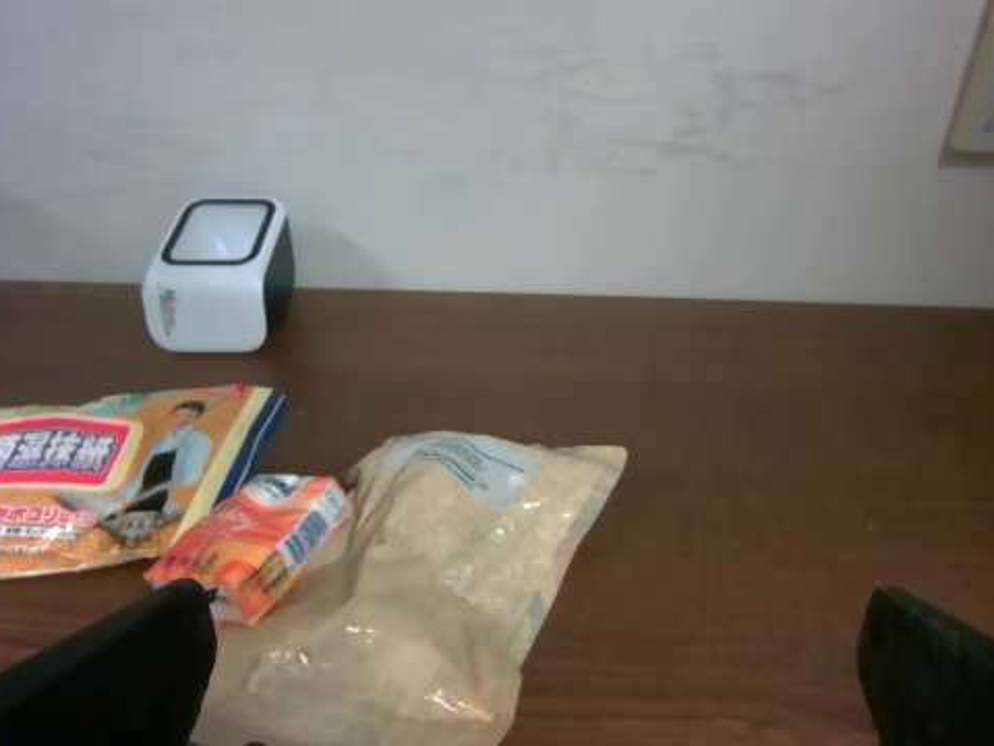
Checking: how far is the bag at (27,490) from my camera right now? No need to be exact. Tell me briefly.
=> Estimated at 33 cm.
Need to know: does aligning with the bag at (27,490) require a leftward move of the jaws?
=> yes
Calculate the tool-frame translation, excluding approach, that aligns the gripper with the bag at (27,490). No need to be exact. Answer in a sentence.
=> It's 25 cm left and 12 cm down in the gripper's frame.
